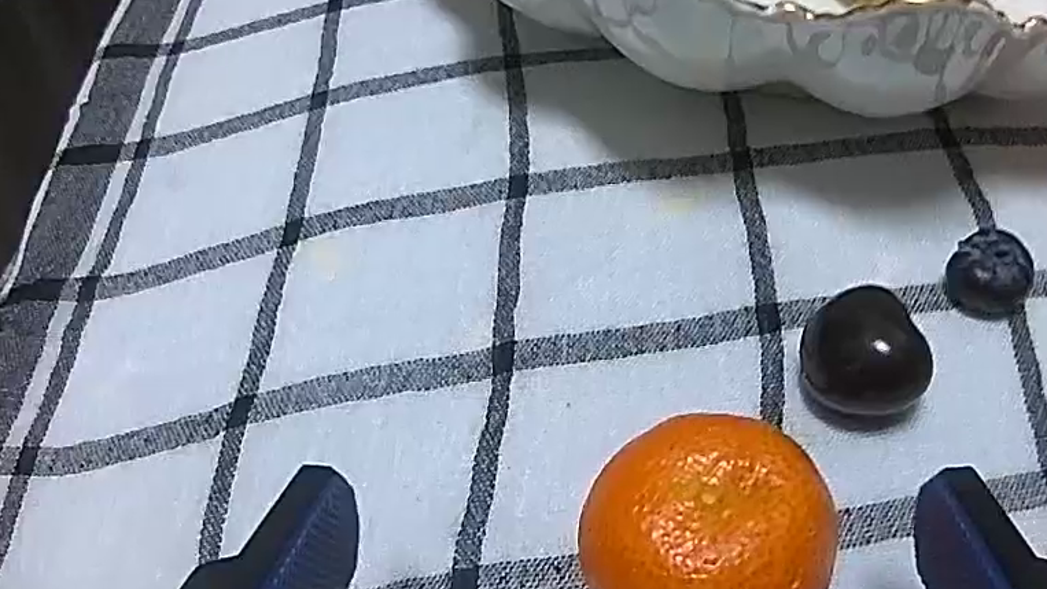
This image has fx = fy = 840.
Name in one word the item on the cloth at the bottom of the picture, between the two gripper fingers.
Orange
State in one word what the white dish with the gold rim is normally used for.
Serving
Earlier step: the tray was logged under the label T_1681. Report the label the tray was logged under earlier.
T_1681
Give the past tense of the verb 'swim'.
Swam
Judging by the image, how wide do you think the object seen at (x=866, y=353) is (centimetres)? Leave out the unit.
2.7
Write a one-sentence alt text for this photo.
Three pieces of fruit lie on a checked cloth near a white dish, with gripper fingers in the foreground.
